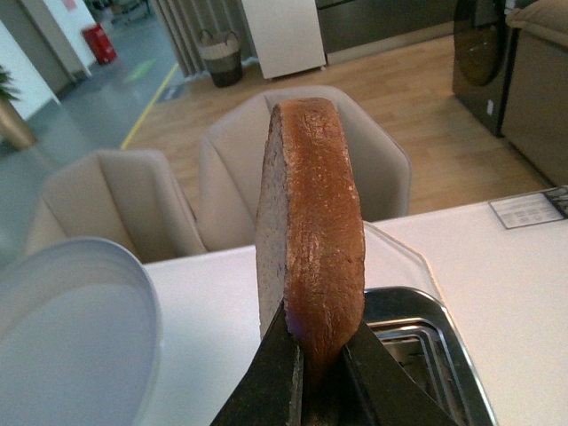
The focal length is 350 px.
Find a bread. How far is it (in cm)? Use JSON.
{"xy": [311, 240], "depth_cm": 7.6}
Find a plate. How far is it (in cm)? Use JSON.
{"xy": [82, 327], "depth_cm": 27.6}
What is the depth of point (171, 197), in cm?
76.3
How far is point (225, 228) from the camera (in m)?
0.789
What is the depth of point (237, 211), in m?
0.816
